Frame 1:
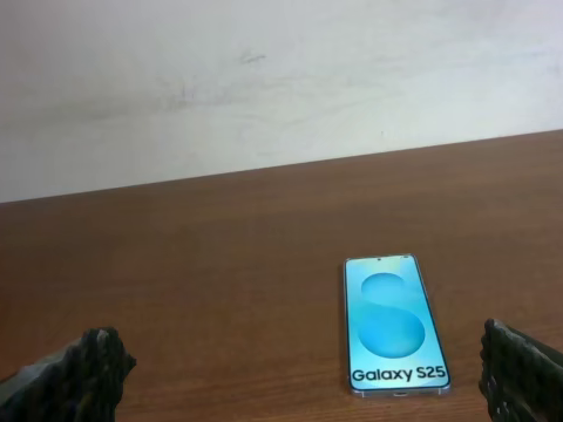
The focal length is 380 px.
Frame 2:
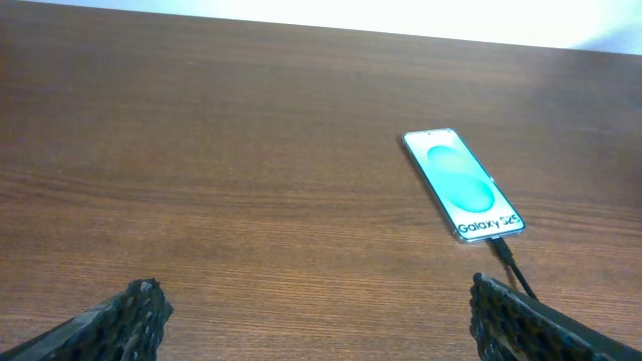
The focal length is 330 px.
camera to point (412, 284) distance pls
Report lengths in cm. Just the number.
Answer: 27
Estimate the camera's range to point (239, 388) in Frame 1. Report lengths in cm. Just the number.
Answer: 28
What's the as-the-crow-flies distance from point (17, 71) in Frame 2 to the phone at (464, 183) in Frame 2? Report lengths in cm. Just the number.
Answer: 56
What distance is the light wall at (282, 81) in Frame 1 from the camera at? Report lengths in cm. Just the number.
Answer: 56
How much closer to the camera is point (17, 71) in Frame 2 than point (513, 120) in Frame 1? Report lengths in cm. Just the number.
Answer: 17
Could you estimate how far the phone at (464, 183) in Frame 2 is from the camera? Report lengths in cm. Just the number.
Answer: 34
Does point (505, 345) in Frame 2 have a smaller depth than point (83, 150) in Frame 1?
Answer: yep
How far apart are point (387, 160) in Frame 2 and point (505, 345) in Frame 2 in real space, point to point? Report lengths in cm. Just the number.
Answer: 29
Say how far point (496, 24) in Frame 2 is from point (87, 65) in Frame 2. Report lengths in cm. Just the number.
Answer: 65
